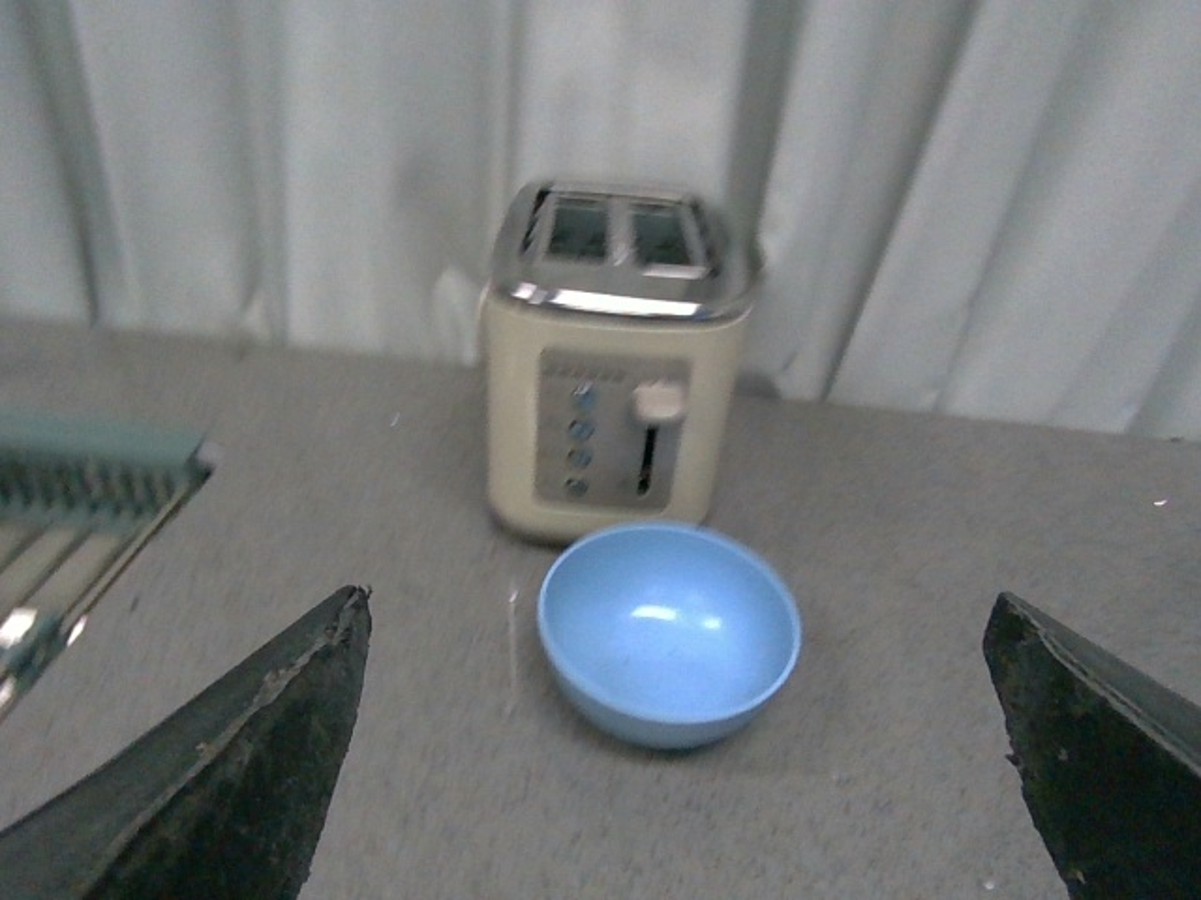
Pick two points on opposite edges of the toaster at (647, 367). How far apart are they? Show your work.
Physical size ≈ 14.6 cm
Edge pixels: (484, 355), (737, 374)
Size in pixels = √((737 − 484)² + (374 − 355)²) = 254 px
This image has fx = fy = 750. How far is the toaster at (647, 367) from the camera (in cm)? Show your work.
Distance = focal length × physical size ÷ size in pixels = 750 × 14.6 ÷ 254 = 43.1 cm
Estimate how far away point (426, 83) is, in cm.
57.9
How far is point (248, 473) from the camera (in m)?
0.55
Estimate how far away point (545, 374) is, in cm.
41.5
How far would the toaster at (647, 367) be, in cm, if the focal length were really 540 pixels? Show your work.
Distance = focal length × physical size ÷ size in pixels = 540 × 14.6 ÷ 254 = 31.0 cm
